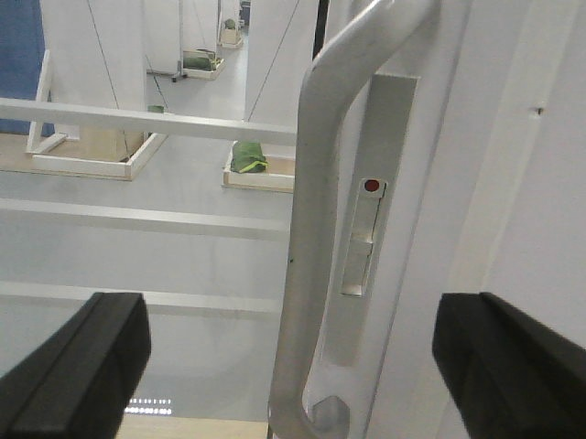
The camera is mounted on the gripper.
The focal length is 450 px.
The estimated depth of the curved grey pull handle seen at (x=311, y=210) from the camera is 0.229 m.
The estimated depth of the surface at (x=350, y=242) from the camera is 0.286 m.
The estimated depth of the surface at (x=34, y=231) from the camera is 0.309 m.
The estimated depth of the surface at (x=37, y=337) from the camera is 0.332 m.
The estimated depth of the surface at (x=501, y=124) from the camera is 0.259 m.
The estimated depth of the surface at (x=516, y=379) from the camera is 0.083 m.
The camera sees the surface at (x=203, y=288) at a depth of 0.347 m.
